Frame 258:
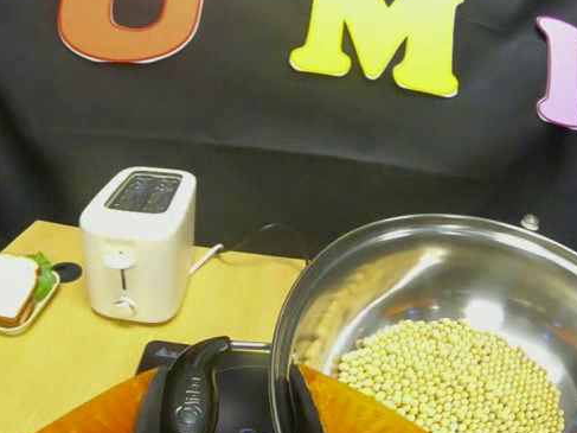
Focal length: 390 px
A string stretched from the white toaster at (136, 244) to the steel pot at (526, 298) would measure 365 mm.
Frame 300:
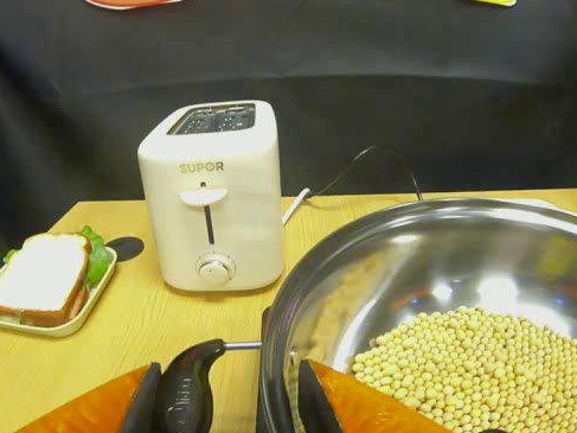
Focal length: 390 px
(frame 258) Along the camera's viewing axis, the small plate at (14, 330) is 336 mm out.
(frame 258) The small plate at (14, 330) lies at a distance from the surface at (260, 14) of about 653 mm.
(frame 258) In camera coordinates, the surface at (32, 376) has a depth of 297 mm.
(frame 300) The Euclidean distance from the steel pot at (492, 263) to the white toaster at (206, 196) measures 246 mm.
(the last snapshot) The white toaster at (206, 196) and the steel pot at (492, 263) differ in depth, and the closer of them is the steel pot.
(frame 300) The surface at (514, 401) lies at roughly 165 mm from the camera.
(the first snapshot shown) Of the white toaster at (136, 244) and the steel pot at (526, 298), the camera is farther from the white toaster.
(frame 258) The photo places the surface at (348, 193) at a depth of 725 mm.
